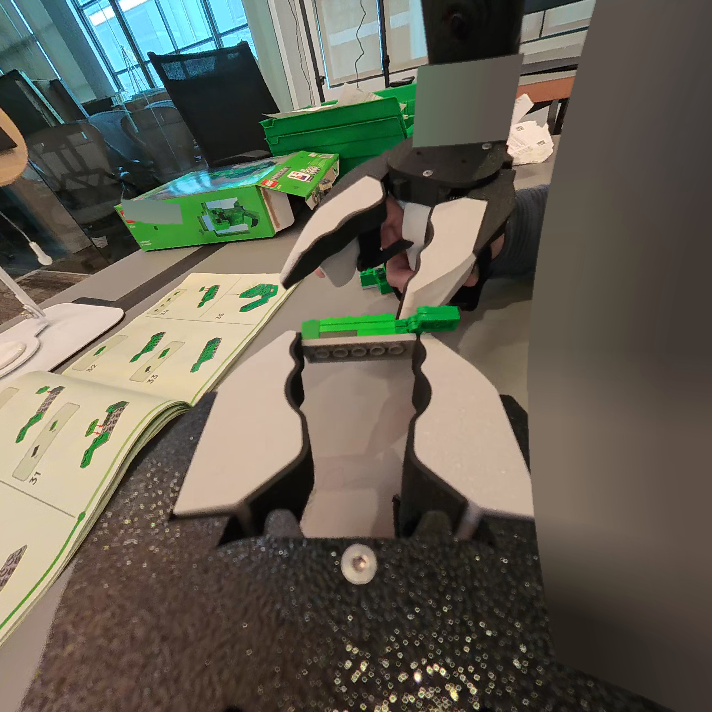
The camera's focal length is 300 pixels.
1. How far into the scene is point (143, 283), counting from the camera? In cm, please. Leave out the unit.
43.4
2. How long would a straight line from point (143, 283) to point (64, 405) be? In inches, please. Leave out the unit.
10.5
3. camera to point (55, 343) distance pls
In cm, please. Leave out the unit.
34.0
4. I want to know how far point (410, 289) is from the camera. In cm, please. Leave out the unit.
13.9
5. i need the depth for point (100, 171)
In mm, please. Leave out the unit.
2532
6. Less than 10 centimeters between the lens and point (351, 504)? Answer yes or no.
No.
